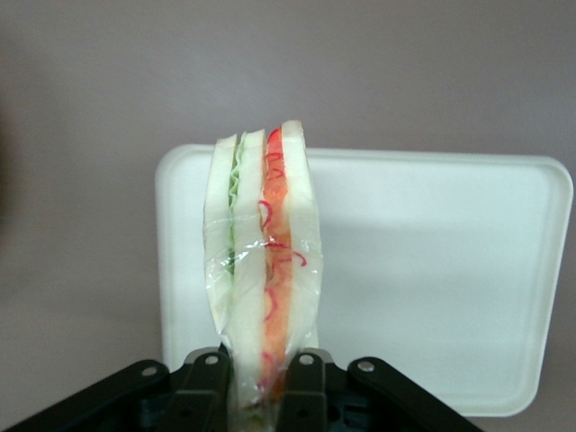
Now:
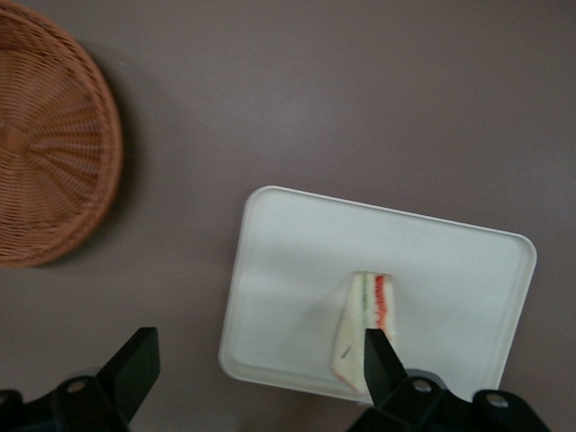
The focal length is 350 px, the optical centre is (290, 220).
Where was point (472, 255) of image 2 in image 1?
[483, 198]
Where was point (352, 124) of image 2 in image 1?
[287, 40]
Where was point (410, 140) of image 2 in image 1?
[374, 50]
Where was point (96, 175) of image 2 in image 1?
out of view
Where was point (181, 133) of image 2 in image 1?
[48, 94]
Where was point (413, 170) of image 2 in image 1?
[384, 92]
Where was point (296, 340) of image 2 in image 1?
hidden
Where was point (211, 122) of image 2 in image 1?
[88, 71]
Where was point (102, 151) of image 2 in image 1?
out of view
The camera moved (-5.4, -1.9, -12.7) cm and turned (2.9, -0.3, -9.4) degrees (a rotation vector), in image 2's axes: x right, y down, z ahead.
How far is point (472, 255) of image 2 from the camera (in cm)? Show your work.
Match in image 1: (483, 198)
Lens distortion: small
Corrected for the turn = (483, 198) rotated by (-2.9, 0.3, 9.4) degrees = (485, 248)
Parallax in x = 485 - 472 = 13 px
Pixels from centre = 485 - 290 = 195 px
Depth = (focal length × move right - pixels from centre × move ahead) / parallax = (350 × (-5.4) - 195 × (-12.7)) / 13 = (-1890 - (-2476.5)) / 13 = 586.5 / 13 = 45.1 cm
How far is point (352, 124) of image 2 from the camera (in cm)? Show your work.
Match in image 1: (287, 40)
Lens distortion: small
Corrected for the turn = (287, 40) rotated by (-2.9, 0.3, 9.4) degrees = (316, 64)
Parallax in y = 64 - 124 = -60 px
Pixels from centre = 64 - 220 = -156 px
Depth = (focal length × move down - pixels from centre × move ahead) / parallax = (350 × (-1.9) - (-156) × (-12.7)) / (-60) = (-665 - 1981.2) / (-60) = -2646.2 / (-60) = 44.1 cm
